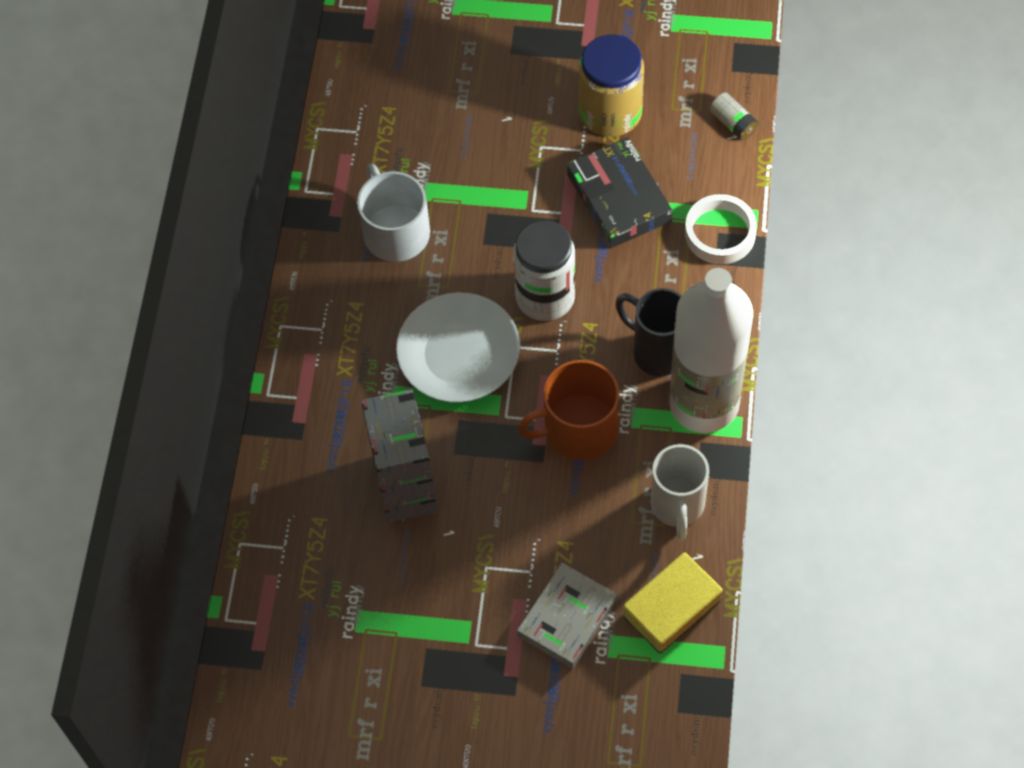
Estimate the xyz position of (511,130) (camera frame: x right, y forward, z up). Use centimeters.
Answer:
(-0.1, 288.5, 34.2)

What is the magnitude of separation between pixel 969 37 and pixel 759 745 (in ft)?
4.47

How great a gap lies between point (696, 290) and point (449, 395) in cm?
39.0

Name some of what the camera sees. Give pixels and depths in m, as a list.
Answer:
- mug [393, 215]: 2.825 m
- bottle [710, 353]: 2.483 m

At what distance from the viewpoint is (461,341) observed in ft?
8.98

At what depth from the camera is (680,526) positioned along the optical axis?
100.00 inches

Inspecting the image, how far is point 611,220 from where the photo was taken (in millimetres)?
2780

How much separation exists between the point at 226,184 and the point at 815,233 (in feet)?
4.21

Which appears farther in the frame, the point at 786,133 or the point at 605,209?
the point at 786,133

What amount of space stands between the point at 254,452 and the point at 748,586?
0.98 m

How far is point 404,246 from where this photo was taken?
2.77 meters

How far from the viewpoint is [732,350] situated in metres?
2.49

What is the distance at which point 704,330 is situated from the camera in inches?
96.74

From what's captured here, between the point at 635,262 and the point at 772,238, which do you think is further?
the point at 772,238

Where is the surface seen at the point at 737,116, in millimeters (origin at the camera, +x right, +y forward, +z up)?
(300, 2846, 356)

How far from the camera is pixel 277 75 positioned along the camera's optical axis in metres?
2.93

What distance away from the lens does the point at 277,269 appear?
110.16 inches

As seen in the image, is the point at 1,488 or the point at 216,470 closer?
the point at 216,470
